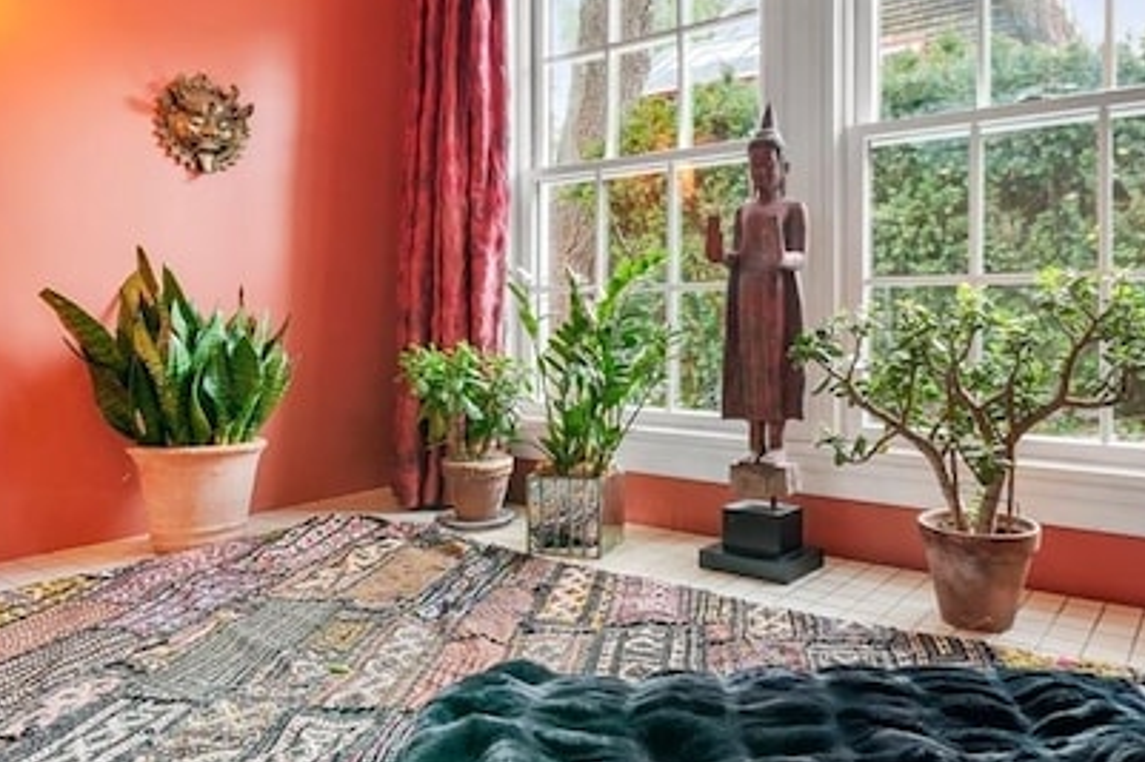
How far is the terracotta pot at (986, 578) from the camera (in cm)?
175.5
